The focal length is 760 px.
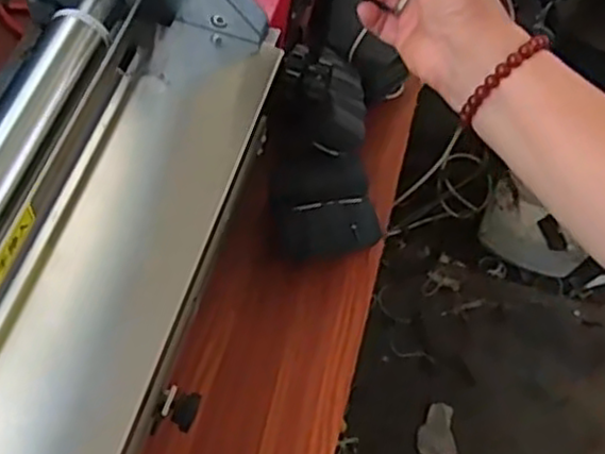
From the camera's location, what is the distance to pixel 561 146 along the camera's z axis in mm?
418

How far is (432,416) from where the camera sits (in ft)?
4.384

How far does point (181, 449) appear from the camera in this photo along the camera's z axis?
59.6cm

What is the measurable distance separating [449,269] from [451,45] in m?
1.104

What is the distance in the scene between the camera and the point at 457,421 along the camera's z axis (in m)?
1.336

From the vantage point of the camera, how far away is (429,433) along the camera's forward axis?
1333 millimetres

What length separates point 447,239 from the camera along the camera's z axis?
5.028 ft

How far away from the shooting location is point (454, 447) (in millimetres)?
1318

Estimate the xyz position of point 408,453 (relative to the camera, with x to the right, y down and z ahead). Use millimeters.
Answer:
(177, 382, 1318)

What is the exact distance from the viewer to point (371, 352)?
139.9 centimetres

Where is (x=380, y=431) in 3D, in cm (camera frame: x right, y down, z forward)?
(13.0, 35.0, 133.3)

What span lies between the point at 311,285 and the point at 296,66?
204 mm

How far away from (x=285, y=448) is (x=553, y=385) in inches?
36.24

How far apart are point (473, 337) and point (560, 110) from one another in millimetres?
1065

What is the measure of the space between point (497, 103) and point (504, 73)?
0.056ft

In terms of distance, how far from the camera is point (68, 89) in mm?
483

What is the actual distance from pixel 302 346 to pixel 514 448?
803 millimetres

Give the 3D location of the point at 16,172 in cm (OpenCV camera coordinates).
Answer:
(-17.9, -3.4, 45.9)
